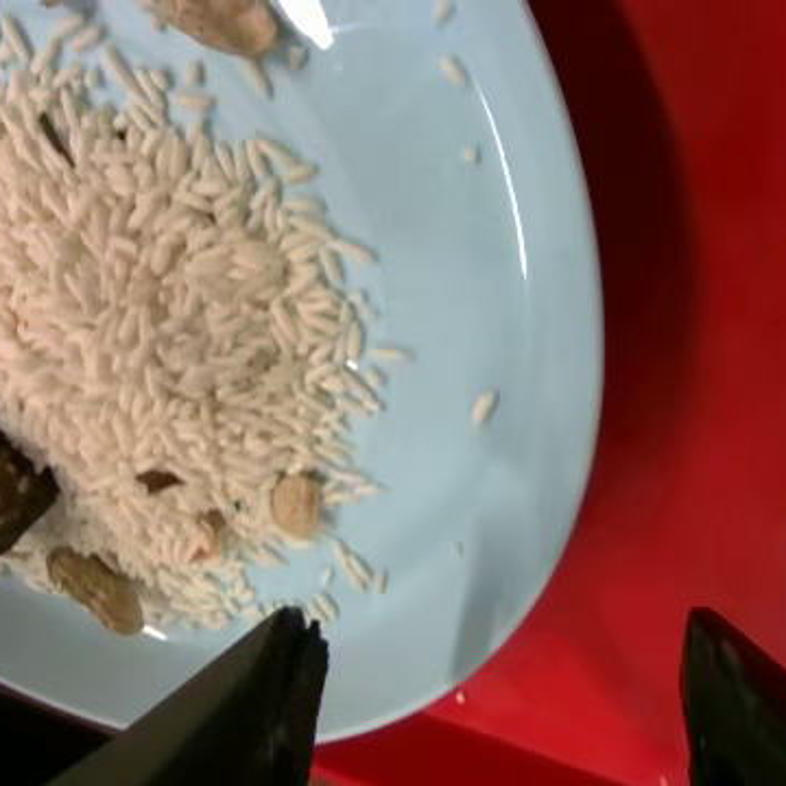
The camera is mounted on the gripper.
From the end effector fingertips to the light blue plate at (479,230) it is 57 millimetres.
